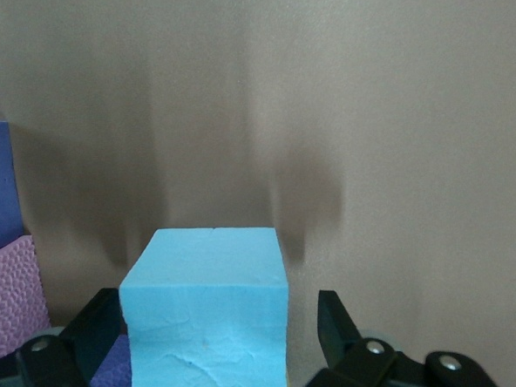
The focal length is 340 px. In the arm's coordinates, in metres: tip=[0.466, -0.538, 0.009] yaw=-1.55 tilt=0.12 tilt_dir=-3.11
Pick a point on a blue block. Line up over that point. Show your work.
Blue block: at (203, 295)
Where the gripper would land: (218, 309)
Error right in the image ≈ -0.002 m
Error up in the image ≈ 0.032 m
Image right, in the arm's axes = (cos(yaw), sin(yaw)) = (cos(-1.55), sin(-1.55)) = (0.021, -1.000)
Image up, in the arm's axes = (-sin(yaw), cos(yaw)) = (1.000, 0.021)
Move = error right × image right + error up × image up = -0.002 × (0.021, -1.000) + 0.032 × (1.000, 0.021) = (0.032, 0.003) m
Target = tip + move = (0.466, -0.538) + (0.032, 0.003) = (0.498, -0.535) m
Distance to move = √(0.032² + 0.003²) = 0.032 m
Lined up already (within 0.02 m)? 0.032 ≥ 0.02, so no
